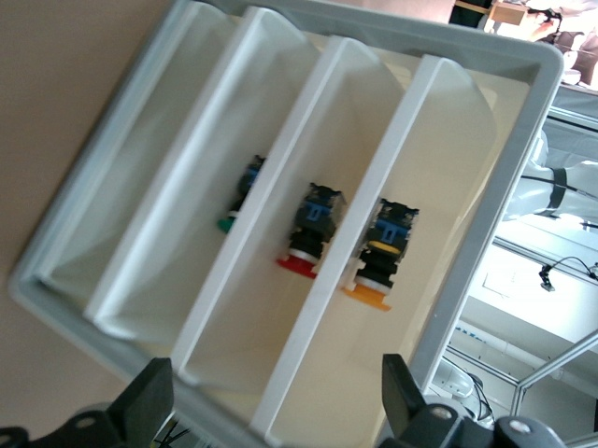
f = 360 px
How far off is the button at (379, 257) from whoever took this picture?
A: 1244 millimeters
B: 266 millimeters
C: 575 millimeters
B
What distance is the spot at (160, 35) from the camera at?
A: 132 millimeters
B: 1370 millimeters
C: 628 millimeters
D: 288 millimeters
D
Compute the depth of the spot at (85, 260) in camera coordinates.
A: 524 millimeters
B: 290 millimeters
B
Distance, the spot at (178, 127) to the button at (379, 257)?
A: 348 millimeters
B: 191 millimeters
B
